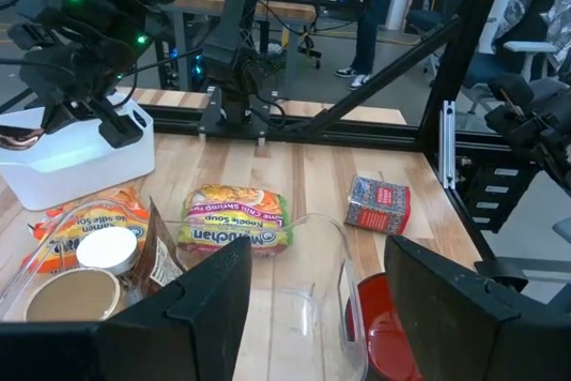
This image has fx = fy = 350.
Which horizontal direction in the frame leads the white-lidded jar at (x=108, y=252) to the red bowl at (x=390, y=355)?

Right

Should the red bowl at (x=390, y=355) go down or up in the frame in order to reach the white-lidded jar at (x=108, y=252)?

Up

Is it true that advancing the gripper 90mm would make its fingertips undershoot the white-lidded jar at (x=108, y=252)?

Yes

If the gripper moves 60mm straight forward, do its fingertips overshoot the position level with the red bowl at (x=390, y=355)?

No

